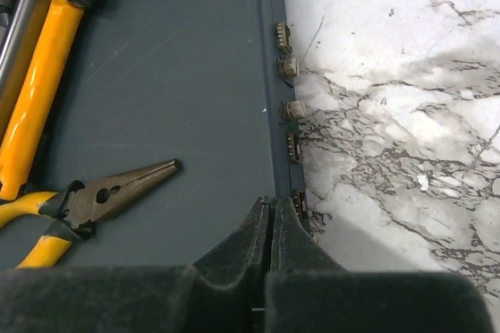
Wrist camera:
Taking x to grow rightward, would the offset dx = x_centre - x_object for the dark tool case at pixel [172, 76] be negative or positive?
positive
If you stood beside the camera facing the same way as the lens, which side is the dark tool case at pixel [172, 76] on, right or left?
left
